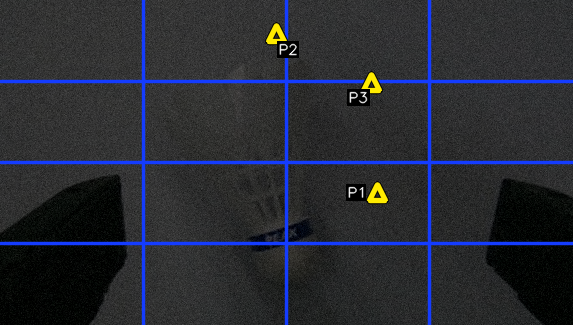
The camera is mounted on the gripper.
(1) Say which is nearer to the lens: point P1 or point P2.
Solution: Point P1
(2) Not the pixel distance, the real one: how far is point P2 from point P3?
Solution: Approximately 5.7 cm
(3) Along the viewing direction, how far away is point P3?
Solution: Approximately 18.5 cm
